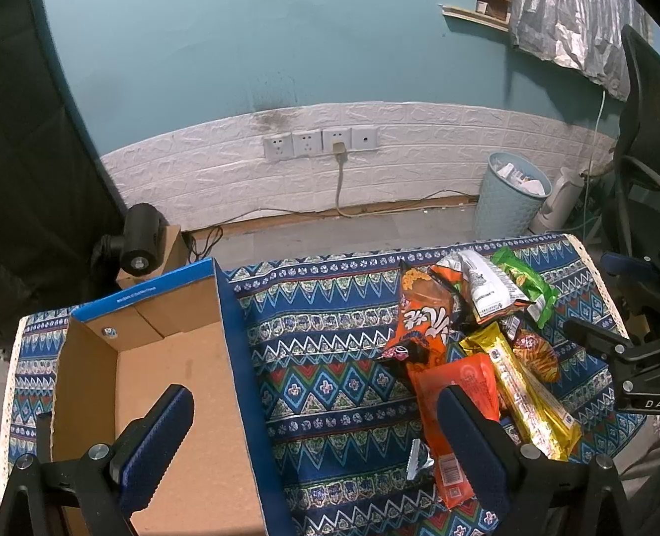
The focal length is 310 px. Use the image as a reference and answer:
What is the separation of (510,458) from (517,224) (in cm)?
102.0

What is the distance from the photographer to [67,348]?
0.264 metres

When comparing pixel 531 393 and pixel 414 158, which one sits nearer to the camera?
pixel 531 393

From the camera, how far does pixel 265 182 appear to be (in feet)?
3.058

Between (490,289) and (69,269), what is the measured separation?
0.880 metres

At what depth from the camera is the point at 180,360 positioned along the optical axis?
363 mm

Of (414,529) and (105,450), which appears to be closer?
(105,450)

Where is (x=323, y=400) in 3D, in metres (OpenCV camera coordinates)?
(-0.006, 0.147, 0.317)

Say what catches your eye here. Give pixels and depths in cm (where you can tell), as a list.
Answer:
- light blue waste bin [510, 198]: 81.1 cm
- open blue cardboard box [158, 364]: 35.9 cm
- black lamp [141, 242]: 75.5 cm
- office chair [653, 128]
- white kettle [560, 202]: 95.6 cm

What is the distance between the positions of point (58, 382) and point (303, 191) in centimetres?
87.7

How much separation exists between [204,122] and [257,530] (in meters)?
0.894

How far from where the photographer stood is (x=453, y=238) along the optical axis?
1.019 m

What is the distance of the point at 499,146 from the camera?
0.930 metres

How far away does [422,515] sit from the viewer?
0.749 feet

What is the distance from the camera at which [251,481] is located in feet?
0.861

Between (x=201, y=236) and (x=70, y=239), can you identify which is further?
(x=201, y=236)

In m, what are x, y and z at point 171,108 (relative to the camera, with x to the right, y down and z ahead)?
(-0.420, -0.449, 0.669)

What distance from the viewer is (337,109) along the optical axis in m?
0.781
